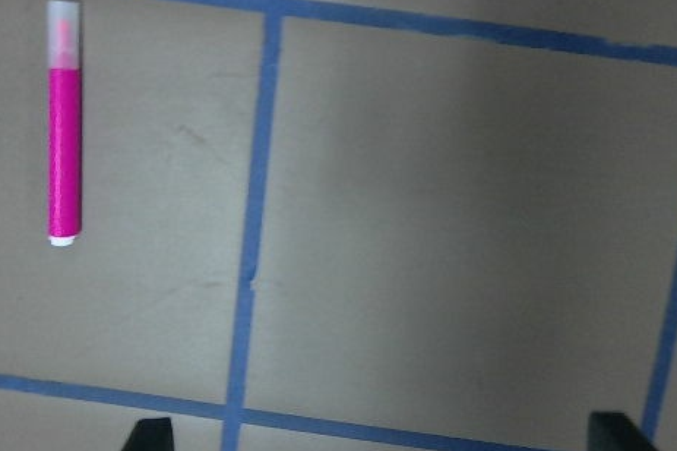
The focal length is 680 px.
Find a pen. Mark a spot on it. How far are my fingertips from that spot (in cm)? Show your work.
Where the fingertips would meet: at (376, 429), depth ≈ 16.0 cm
Pen: at (65, 125), depth ≈ 36.5 cm
Forward = object depth − fingertip depth = 36.5 − 16.0 = 20.5 cm
Right of the fingertips ≈ -15.2 cm
Down from the fingertips ≈ -9.0 cm
Distance = √(forward² + right² + down²) = √(20.5² + (-15.2)² + (-9.0)²) = 27.1 cm
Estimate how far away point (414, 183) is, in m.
0.376
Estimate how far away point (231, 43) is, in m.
0.364
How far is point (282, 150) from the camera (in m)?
0.374
